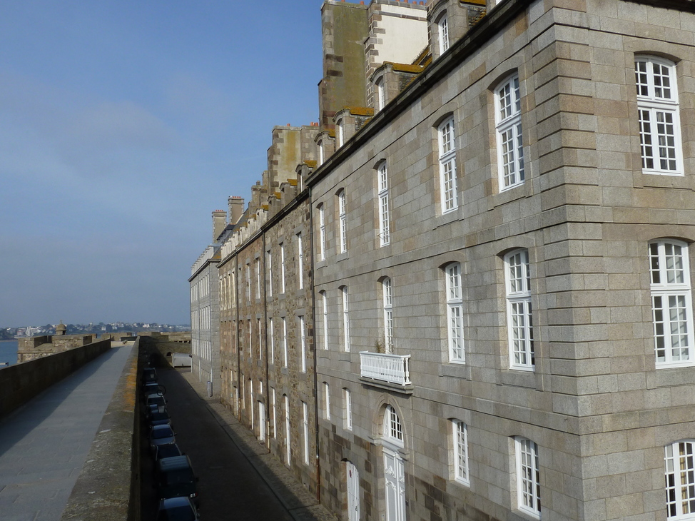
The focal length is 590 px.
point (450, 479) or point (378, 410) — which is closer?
point (450, 479)

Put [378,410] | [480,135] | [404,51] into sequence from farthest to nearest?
[404,51]
[378,410]
[480,135]

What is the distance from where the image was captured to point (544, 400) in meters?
10.1

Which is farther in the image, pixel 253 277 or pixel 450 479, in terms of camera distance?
pixel 253 277

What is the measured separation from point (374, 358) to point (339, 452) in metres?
5.43

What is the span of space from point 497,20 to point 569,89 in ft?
7.63

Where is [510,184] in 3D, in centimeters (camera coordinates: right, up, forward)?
(321, 149, 1159)

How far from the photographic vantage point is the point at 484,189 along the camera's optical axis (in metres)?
12.0

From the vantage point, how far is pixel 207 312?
2254 inches

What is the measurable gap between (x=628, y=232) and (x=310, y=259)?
602 inches

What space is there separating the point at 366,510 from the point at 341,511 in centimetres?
244

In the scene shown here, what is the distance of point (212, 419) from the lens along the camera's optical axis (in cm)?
4168

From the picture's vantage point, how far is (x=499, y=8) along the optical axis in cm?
1106

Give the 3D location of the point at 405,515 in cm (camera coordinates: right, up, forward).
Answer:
(158, -692, 1580)

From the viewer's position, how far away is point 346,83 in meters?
24.9

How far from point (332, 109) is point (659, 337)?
1714cm

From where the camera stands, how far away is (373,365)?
17.0 metres

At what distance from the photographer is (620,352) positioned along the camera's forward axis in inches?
379

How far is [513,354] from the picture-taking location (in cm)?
1140

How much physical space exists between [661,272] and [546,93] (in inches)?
150

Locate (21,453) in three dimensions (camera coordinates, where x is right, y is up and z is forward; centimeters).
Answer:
(-558, -331, 1026)

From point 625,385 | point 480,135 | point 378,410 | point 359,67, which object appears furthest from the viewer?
point 359,67

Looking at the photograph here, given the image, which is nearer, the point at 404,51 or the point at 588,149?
the point at 588,149
